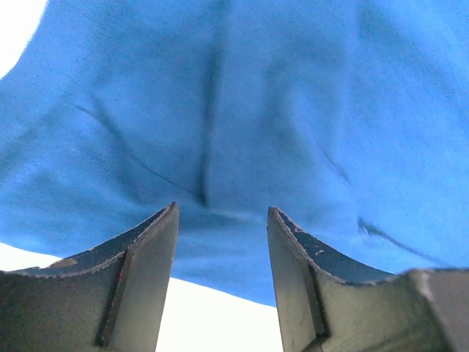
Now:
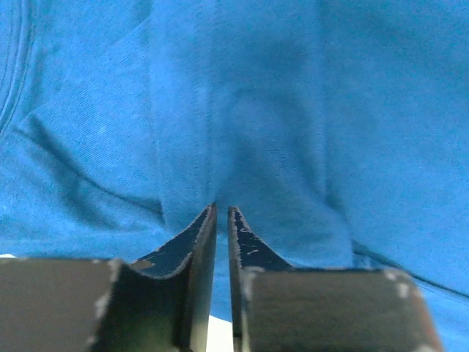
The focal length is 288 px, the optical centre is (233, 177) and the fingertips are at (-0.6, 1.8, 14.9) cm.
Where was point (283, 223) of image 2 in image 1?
[305, 196]
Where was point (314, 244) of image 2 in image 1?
[328, 214]
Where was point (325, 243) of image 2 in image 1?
[338, 213]
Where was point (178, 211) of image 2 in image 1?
[222, 189]
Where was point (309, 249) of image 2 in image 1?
[323, 219]
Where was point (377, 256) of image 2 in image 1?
[370, 224]
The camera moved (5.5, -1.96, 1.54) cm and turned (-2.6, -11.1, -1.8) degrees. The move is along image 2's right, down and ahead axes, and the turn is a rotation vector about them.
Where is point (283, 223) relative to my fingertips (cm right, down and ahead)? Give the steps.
Match in image 1: (305, 196)
Lens distortion: small
With the camera's turn undone = (305, 196) rotated by (2.6, 11.1, 1.8) degrees = (367, 187)
Disparity in x = 367 - 283 = 84 px
Pixels from centre = 367 - 233 = 134 px
Depth = (focal length * move right - pixels from centre * move ahead) / disparity = (288 * 5.5 - 134 * 1.54) / 84 = (1584 - 206.36) / 84 = 1377.64 / 84 = 16.4 cm
Right of the camera = (x - centre x) * depth / focal length = (283 - 233) * 16.4 / 288 = 2.8 cm
Down from the camera = (y - centre y) * depth / focal length = (223 - 177) * 16.4 / 288 = 2.6 cm
Offset = (right, down, depth) - fingertips = (2.8, 2.6, 16.4) - (-0.6, 1.8, 14.9) = (3.4, 0.8, 1.5) cm
Would the fingertips close on that exact spot? maybe
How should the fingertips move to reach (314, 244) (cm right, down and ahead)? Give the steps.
Match in image 1: (328, 214)
Lens distortion: small
With the camera's turn undone = (328, 214) rotated by (2.6, 11.1, 1.8) degrees = (393, 208)
Disparity in x = 393 - 314 = 79 px
Pixels from centre = 393 - 233 = 160 px
Depth = (focal length * move right - pixels from centre * move ahead) / disparity = (288 * 5.5 - 160 * 1.54) / 79 = (1584 - 246.4) / 79 = 1337.6 / 79 = 16.9 cm
Right of the camera = (x - centre x) * depth / focal length = (314 - 233) * 16.9 / 288 = 4.8 cm
Down from the camera = (y - centre y) * depth / focal length = (244 - 177) * 16.9 / 288 = 3.9 cm
Offset = (right, down, depth) - fingertips = (4.8, 3.9, 16.9) - (-0.6, 1.8, 14.9) = (5.4, 2.1, 2.0) cm
Would the fingertips close on that exact spot? no
